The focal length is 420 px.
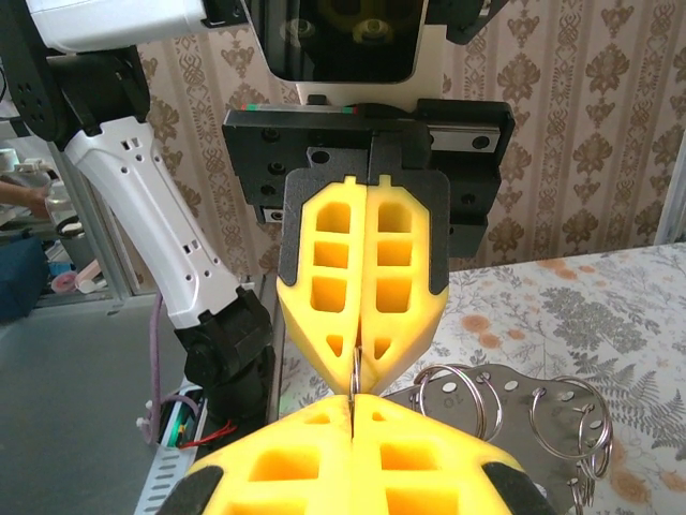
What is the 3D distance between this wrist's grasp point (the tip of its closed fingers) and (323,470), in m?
0.031

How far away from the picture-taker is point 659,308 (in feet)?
1.884

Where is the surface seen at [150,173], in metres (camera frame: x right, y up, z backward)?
(-0.177, 0.076, -0.376)

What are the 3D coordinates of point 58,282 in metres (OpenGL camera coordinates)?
(-0.560, -0.050, -0.807)

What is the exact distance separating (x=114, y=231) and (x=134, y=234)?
358 mm

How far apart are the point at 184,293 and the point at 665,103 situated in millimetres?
793

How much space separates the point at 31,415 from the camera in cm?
51.3

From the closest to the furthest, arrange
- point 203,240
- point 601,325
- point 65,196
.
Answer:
1. point 203,240
2. point 601,325
3. point 65,196

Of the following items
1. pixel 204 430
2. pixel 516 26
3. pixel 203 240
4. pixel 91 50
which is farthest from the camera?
pixel 516 26

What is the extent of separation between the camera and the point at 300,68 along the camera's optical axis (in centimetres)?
12.7

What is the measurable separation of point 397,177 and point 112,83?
322 mm

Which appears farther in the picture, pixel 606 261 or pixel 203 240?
pixel 606 261

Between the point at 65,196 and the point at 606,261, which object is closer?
the point at 606,261

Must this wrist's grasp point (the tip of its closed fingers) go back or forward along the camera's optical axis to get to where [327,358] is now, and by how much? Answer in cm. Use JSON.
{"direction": "forward", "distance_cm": 2.2}

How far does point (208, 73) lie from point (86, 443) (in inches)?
20.16

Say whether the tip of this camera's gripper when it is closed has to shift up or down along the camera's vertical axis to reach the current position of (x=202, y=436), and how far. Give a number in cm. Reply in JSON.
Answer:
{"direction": "down", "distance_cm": 16.1}

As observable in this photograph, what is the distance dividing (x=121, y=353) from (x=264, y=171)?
56.5 centimetres

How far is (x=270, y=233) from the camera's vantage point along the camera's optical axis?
2.422 ft

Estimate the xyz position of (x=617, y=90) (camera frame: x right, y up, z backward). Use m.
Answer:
(0.440, 0.269, -0.669)

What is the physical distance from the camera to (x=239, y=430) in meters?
0.449

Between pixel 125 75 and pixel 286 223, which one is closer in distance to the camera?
pixel 286 223

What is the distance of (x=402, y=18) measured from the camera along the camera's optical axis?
107mm

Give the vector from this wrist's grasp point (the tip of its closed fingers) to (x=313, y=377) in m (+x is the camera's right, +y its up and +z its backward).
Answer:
(-0.042, -0.115, -0.434)

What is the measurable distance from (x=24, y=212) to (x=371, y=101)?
1.339 meters

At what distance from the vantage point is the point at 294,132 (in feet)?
0.469

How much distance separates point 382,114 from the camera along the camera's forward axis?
15.3 cm

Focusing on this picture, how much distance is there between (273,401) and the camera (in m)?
0.495
